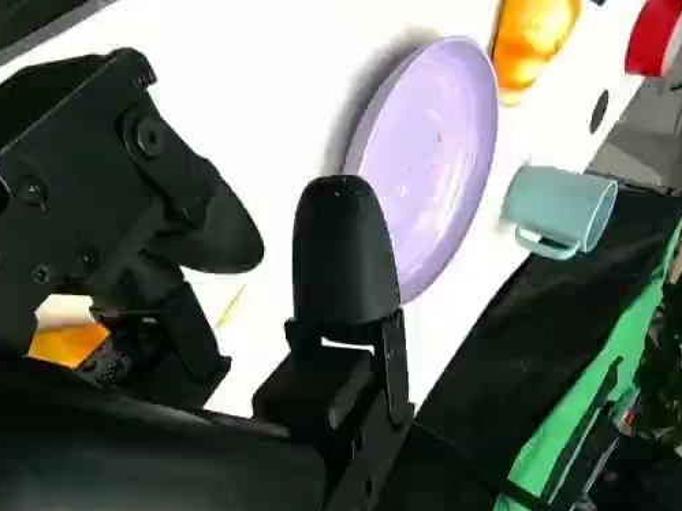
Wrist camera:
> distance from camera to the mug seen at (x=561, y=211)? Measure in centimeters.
54.4
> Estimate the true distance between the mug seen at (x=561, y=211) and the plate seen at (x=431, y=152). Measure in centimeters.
20.7
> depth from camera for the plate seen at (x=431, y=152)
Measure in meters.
0.410
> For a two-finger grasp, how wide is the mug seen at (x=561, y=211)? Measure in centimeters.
11.5
